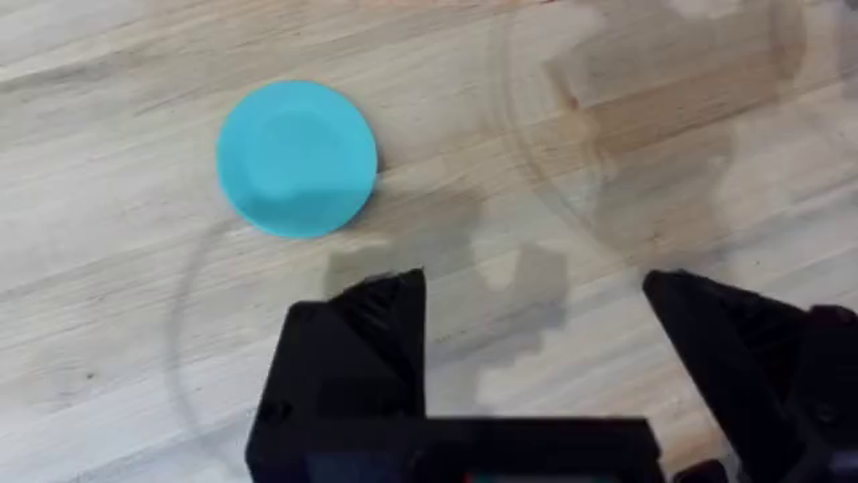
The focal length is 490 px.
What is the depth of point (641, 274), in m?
0.408
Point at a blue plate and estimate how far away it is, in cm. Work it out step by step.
Pixel: (296, 142)
Edge pixels: (217, 159), (376, 159)
Apparent size = 376 - 217 = 159 px
Physical size ~ 11.4 cm
Distance = focal length * physical size / apparent size = 490 * 11.4 / 159 = 35.1 cm
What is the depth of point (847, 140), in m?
0.437
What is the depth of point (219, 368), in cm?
36.1
